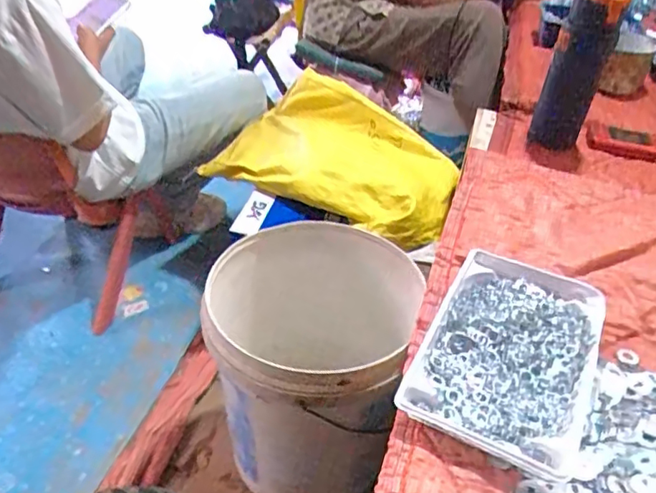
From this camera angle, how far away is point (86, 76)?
2.436 feet

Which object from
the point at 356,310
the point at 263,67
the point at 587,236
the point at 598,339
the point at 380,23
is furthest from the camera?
the point at 263,67

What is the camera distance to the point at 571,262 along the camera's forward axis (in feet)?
2.160

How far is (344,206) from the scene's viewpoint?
3.143 ft

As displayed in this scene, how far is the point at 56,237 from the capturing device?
4.061ft

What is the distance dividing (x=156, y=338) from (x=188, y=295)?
0.369ft

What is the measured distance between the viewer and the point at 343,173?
0.969 metres

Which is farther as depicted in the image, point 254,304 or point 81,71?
point 254,304

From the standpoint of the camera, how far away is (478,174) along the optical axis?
2.496ft

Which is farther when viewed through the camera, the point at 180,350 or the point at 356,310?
the point at 180,350

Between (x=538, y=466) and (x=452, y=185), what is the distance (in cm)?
60.3

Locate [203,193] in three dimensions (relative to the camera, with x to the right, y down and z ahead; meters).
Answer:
(-0.288, -0.122, 1.314)

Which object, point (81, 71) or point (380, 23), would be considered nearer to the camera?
point (81, 71)

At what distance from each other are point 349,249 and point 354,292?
6.3 cm

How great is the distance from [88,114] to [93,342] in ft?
1.592

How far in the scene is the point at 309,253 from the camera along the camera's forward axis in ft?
2.795

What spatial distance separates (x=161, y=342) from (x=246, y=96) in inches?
19.70

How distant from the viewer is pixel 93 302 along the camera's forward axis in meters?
1.153

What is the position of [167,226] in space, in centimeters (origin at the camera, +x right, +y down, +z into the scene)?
(-36.5, -4.6, 128.5)

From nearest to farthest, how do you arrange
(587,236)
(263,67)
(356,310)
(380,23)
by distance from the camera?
1. (587,236)
2. (356,310)
3. (380,23)
4. (263,67)

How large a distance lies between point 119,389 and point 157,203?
0.445m

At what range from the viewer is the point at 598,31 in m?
0.675

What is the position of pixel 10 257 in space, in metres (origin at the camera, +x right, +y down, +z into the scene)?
(-0.668, 0.023, 1.190)
